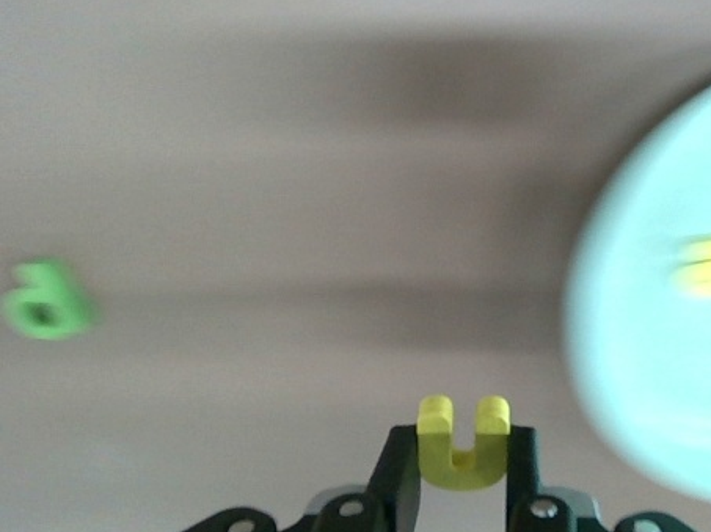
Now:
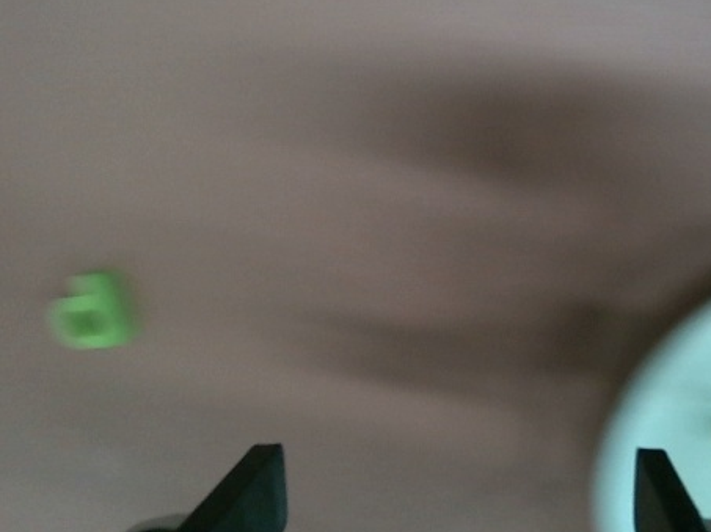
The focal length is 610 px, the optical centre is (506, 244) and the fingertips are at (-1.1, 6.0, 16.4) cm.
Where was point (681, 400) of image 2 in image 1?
[642, 258]
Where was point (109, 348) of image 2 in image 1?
[72, 338]
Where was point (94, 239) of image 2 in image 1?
[31, 226]
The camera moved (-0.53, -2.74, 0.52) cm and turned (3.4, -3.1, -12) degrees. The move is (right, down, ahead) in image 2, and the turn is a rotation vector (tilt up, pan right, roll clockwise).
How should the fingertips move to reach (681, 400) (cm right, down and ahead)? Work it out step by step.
Match in image 1: (642, 258)
Lens distortion: small
Without the rotation = (642, 258) rotated by (-3.4, 3.1, 12) degrees = (668, 327)
Parallax in y = 327 - 400 = -73 px
Pixels from centre = 327 - 244 = 83 px
Depth = (focal length * move down - pixels from centre * move ahead) / parallax = (610 * (-2.74) - 83 * 0.52) / (-73) = (-1671.4 - 43.16) / (-73) = -1714.56 / (-73) = 23.5 cm
Right of the camera = (x - centre x) * depth / focal length = (681 - 506) * 23.5 / 610 = 6.7 cm
Down from the camera = (y - centre y) * depth / focal length = (400 - 244) * 23.5 / 610 = 6.0 cm
From the fingertips = (right, down, depth) - fingertips = (6.7, 6.0, 23.5) - (-1.1, 6.0, 16.4) = (7.8, 0.0, 7.1) cm
Between the fingers? no
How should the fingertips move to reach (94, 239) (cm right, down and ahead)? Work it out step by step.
Match in image 1: (31, 226)
Lens distortion: small
Without the rotation = (31, 226) rotated by (-3.4, 3.1, 12) degrees = (93, 171)
Parallax in y = 171 - 239 = -68 px
Pixels from centre = 171 - 244 = -73 px
Depth = (focal length * move down - pixels from centre * move ahead) / parallax = (610 * (-2.74) - (-73) * 0.52) / (-68) = (-1671.4 - (-37.96)) / (-68) = -1633.44 / (-68) = 24.0 cm
Right of the camera: about -16.4 cm
Down from the camera: about -0.2 cm
From the fingertips = (right, down, depth) - fingertips = (-16.4, -0.2, 24.0) - (-1.1, 6.0, 16.4) = (-15.3, -6.2, 7.6) cm
Between the fingers? no
